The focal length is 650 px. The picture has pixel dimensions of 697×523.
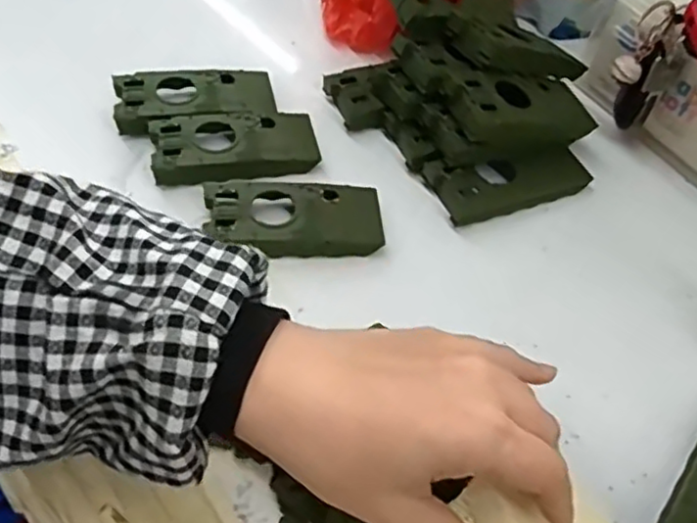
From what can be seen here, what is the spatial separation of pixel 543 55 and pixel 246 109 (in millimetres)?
198

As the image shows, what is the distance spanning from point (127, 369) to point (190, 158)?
214mm

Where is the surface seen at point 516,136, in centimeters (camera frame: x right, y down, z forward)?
(10.3, -7.7, 40.1)

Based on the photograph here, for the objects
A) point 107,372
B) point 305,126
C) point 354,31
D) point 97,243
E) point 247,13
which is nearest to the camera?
point 107,372

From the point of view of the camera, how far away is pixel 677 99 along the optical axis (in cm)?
43.2

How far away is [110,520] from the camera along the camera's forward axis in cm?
29.2

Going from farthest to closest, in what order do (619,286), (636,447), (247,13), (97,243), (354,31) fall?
(247,13)
(354,31)
(619,286)
(636,447)
(97,243)

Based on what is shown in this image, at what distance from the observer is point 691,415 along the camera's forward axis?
339 millimetres

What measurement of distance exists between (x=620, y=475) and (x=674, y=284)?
0.424 ft

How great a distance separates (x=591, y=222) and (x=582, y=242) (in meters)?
0.018

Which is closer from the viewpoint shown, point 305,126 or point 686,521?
point 686,521

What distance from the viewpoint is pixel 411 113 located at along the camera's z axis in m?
0.421

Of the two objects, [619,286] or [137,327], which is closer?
[137,327]

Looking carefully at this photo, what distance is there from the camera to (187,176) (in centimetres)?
40.3

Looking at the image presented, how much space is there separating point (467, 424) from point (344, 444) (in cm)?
4.3

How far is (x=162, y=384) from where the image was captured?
21.1 centimetres

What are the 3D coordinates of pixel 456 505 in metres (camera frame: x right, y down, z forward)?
(0.046, 0.103, 0.276)

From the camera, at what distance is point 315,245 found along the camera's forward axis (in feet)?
1.233

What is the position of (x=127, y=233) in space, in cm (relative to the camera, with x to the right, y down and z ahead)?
(-8.2, -1.0, 24.3)

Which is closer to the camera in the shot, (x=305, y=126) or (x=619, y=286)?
(x=619, y=286)

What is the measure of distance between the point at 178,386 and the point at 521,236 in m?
0.262

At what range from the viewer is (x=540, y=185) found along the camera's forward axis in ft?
1.379

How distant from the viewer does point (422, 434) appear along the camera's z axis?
8.96 inches
